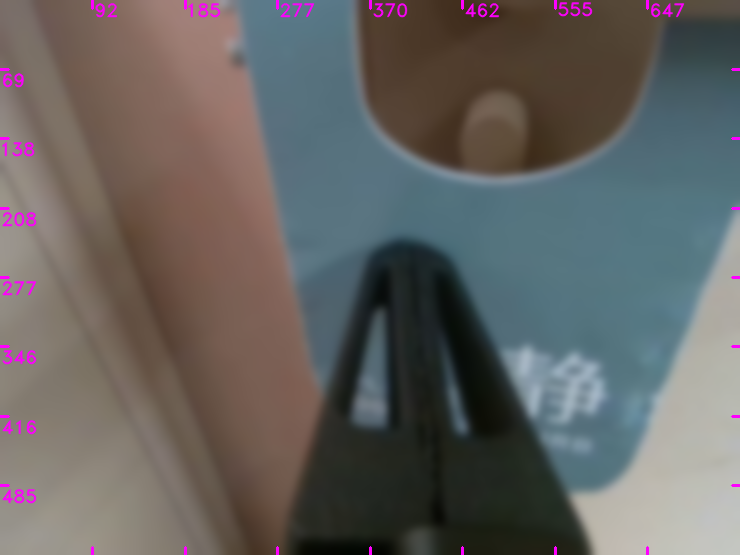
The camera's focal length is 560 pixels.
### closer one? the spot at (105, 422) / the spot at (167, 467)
the spot at (105, 422)

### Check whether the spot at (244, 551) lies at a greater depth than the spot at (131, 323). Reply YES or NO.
YES

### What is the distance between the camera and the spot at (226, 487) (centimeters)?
approximately 80.0cm

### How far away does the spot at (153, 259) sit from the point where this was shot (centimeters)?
approximately 59.1cm

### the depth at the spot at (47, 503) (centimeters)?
approximately 52.6cm

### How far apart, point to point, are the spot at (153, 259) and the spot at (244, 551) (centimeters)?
approximately 51.7cm

